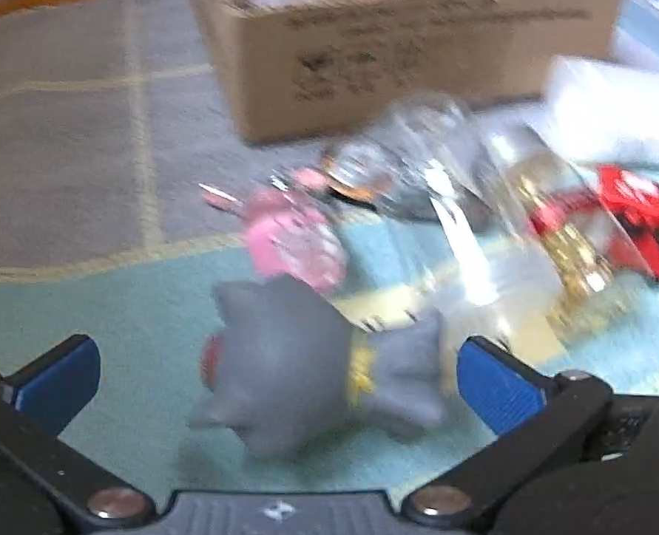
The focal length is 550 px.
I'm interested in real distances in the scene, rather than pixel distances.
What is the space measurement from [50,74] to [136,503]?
338mm

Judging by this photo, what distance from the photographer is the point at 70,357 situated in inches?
4.58

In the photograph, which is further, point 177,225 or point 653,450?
point 177,225

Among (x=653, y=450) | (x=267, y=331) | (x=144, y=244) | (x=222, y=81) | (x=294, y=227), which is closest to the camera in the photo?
(x=653, y=450)

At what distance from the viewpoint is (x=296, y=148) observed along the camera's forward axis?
0.28m

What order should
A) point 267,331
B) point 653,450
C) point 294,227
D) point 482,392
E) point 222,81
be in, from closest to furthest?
point 653,450
point 482,392
point 267,331
point 294,227
point 222,81

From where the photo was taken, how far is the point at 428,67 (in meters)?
0.28

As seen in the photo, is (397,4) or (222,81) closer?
(397,4)

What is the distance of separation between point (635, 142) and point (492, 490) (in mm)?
275

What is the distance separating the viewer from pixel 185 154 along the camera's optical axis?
274 mm

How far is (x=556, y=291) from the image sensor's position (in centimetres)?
18.5

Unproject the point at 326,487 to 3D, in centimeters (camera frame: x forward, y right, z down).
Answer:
(17.3, 0.0, 7.3)

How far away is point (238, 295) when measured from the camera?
172 mm

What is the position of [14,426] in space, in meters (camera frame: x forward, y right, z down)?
(0.075, -0.049, 0.027)

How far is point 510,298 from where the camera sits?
0.575ft

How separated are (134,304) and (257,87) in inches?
4.53

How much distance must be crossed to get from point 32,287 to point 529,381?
0.20 metres

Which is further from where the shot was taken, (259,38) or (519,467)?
(259,38)

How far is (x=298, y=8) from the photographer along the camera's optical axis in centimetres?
22.3

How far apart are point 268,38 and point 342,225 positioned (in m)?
0.09

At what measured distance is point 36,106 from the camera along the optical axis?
0.29 meters

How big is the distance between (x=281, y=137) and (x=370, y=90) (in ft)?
0.17

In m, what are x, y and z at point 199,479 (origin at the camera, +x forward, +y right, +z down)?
(0.170, -0.042, 0.071)
